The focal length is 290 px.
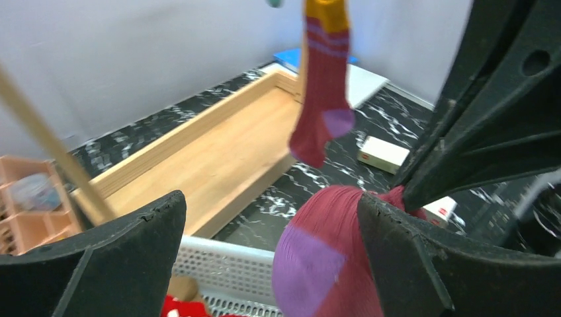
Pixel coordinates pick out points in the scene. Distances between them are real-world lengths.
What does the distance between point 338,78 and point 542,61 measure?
26.8cm

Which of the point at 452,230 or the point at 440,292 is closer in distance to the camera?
the point at 440,292

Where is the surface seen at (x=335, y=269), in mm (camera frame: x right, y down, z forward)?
(34, 61, 161)

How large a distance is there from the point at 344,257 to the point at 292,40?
907 mm

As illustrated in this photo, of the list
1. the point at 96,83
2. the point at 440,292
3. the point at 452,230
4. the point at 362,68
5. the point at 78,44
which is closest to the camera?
the point at 440,292

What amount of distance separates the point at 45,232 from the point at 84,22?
1.315ft

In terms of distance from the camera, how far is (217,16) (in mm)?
728

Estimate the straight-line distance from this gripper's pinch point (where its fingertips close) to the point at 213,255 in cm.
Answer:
28.6

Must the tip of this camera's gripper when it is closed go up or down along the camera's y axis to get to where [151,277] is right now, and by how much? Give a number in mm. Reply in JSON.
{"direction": "down", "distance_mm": 26}

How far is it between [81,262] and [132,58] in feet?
2.279

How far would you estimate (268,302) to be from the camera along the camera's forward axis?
1.411 feet

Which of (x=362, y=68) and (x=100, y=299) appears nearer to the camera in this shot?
(x=100, y=299)

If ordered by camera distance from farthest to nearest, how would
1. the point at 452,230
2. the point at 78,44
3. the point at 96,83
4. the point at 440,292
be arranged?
the point at 96,83 > the point at 78,44 > the point at 452,230 > the point at 440,292

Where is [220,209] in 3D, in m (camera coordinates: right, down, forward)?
(-0.094, 0.083, 0.493)

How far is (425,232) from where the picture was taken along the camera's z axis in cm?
8.8

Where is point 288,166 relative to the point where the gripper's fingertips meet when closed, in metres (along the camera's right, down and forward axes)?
(0.030, -0.008, 0.461)

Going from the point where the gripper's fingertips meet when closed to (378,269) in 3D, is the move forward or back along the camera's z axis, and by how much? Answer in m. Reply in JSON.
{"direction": "back", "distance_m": 0.031}

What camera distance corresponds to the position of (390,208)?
113 mm

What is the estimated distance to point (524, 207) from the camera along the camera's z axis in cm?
52.3

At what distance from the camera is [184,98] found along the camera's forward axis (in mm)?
795

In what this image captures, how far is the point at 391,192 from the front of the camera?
15.0 centimetres

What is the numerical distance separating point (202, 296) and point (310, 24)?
412mm

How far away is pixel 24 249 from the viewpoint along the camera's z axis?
0.404 meters

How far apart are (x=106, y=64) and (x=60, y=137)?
0.644ft

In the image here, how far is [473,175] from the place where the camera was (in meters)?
0.145

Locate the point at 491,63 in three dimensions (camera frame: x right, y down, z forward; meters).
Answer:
(0.094, -0.042, 0.122)

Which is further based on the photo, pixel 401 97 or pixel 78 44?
pixel 401 97
